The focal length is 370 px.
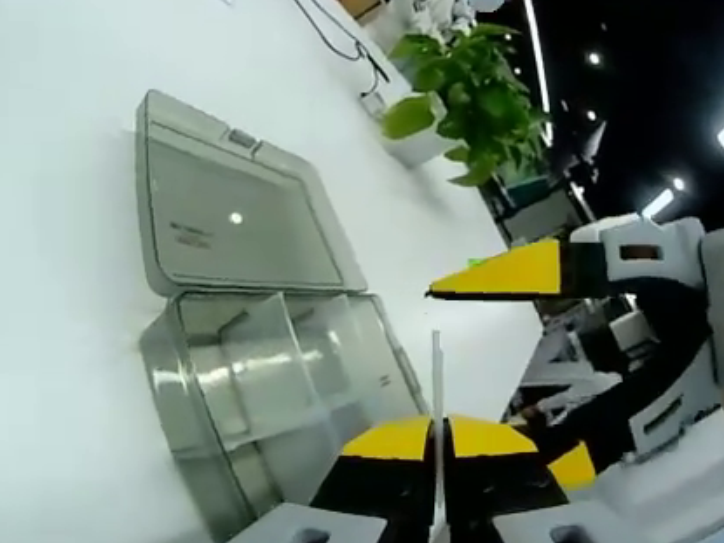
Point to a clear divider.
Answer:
(437, 372)

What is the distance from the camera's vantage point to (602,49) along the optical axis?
3.03m

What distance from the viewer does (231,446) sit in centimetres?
15.1

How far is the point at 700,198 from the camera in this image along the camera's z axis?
265.3cm

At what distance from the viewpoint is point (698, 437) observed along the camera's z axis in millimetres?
1598

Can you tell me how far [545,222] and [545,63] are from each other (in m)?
2.40

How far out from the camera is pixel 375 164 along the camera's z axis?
54.0cm

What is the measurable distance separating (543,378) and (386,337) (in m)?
1.21

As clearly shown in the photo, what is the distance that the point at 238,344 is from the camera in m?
0.18

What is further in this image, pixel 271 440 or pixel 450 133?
pixel 450 133

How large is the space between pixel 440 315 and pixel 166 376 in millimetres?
403

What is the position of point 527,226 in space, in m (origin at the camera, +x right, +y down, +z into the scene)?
(2.441, -0.673, 5.026)

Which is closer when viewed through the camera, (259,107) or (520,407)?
(259,107)

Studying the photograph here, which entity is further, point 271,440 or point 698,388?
point 271,440

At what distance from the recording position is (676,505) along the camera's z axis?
112.8 cm

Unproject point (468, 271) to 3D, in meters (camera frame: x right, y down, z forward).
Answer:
(0.036, 0.000, 0.121)

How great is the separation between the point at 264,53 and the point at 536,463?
0.45 m

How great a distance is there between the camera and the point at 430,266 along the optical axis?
545 mm
